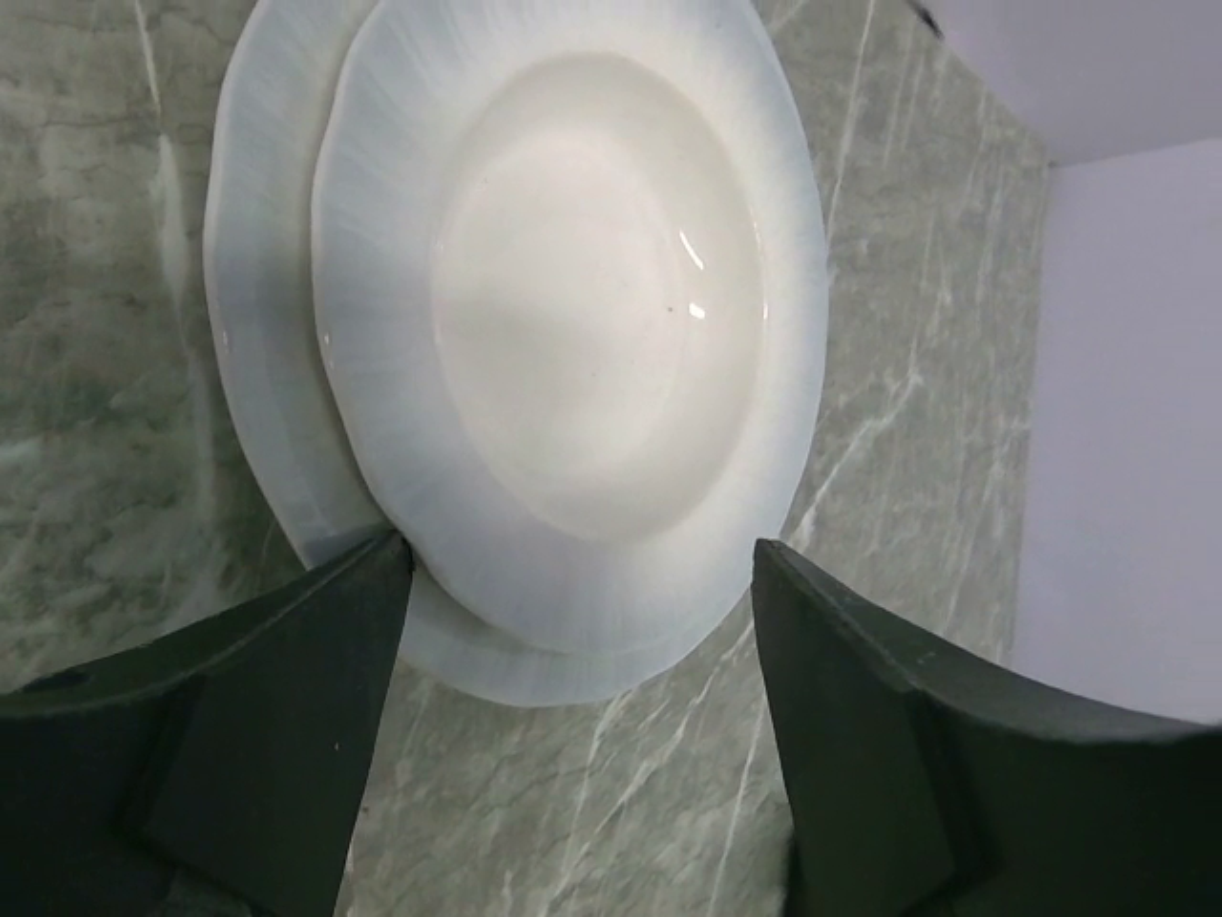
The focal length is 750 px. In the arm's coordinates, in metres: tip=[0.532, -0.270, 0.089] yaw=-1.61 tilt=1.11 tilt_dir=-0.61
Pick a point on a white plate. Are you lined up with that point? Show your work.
White plate: pixel (569, 249)
Where the gripper would land if lowered straight down: (499, 540)
Offset right in the picture ≈ 0.041 m
Offset up in the picture ≈ 0.076 m
Picture right, in the arm's axes = (cos(yaw), sin(yaw)) = (cos(-1.61), sin(-1.61)) = (-0.039, -0.999)
Picture up, in the arm's axes = (-sin(yaw), cos(yaw)) = (0.999, -0.039)
Move = offset right × picture right + offset up × picture up = 0.041 × (-0.039, -0.999) + 0.076 × (0.999, -0.039) = (0.074, -0.044) m
New position = tip + move = (0.532, -0.270) + (0.074, -0.044) = (0.606, -0.314) m
Distance to move = √(0.074² + (-0.044)²) = 0.086 m
Lined up (within 0.02 m)? 0.086 ≥ 0.02, so no
